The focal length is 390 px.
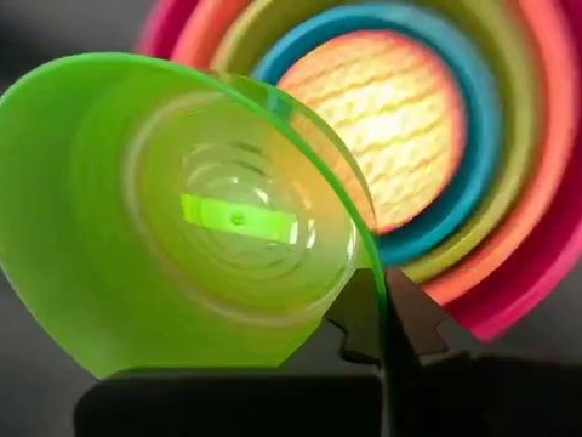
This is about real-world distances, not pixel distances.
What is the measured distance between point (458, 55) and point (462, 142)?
0.055m

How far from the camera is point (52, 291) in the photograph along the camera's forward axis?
0.152m

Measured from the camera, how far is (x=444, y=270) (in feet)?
0.794

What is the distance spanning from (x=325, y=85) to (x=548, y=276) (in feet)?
0.610

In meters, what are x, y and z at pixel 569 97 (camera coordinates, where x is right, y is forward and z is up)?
(0.156, 0.206, 0.068)

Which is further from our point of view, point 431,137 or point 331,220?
point 431,137

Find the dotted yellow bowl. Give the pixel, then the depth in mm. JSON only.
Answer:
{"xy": [398, 121], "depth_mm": 256}

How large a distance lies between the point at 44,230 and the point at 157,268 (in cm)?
4.2

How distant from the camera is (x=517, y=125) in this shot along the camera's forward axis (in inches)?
8.89

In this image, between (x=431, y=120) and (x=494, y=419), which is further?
(x=431, y=120)

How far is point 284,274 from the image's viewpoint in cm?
15.7

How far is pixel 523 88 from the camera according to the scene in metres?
0.223

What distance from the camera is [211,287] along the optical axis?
169mm

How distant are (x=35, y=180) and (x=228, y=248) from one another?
0.070 m

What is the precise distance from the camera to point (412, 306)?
7.8 cm

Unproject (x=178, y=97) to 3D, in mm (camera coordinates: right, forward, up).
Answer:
(-37, 137, 41)

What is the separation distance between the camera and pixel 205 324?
16.5cm

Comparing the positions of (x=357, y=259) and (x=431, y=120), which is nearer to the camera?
(x=357, y=259)
